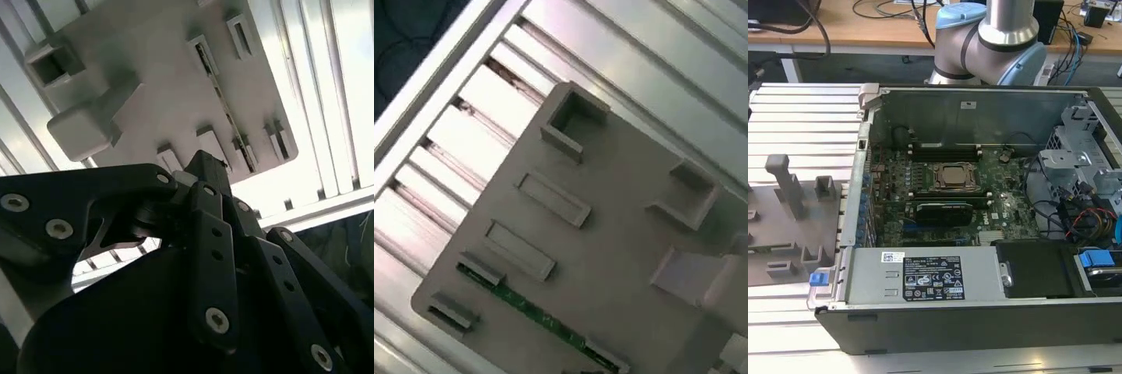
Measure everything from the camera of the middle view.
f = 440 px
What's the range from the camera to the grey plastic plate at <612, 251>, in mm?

322 millimeters

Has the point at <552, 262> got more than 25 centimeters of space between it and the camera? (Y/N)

Y

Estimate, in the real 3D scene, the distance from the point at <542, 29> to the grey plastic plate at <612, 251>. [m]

0.179 meters

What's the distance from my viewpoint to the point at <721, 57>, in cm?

34.3 centimeters

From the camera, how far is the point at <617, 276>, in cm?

32.1 centimeters

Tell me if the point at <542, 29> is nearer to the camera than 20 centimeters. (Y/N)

N

